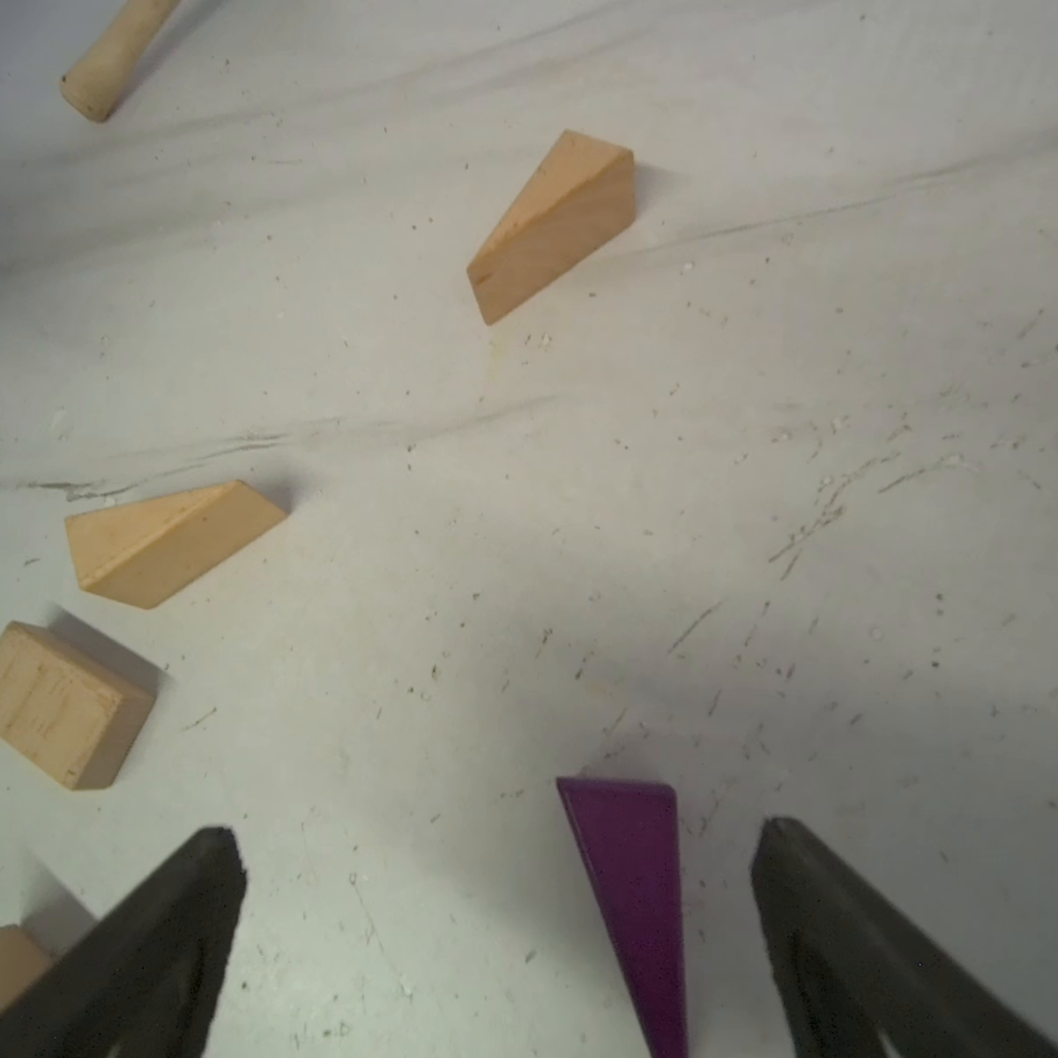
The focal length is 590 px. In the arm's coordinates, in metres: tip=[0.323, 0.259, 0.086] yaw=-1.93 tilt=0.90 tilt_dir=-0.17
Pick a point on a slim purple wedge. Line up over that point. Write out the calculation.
Slim purple wedge: pixel (631, 878)
Going straight down, the gripper lands at: (555, 836)
Error right in the image ≈ 0.020 m
Error up in the image ≈ -0.007 m
Image right, in the arm's axes = (cos(yaw), sin(yaw)) = (cos(-1.93), sin(-1.93)) = (-0.352, -0.936)
Image up, in the arm's axes = (-sin(yaw), cos(yaw)) = (0.936, -0.352)
Move = error right × image right + error up × image up = 0.020 × (-0.352, -0.936) + (-0.007) × (0.936, -0.352) = (-0.014, -0.016) m
New position = tip + move = (0.323, 0.259) + (-0.014, -0.016) = (0.309, 0.243) m
Length of the move = √((-0.014)² + (-0.016)²) = 0.021 m
Lined up before the move (within 0.02 m)? 0.021 ≥ 0.02, so no
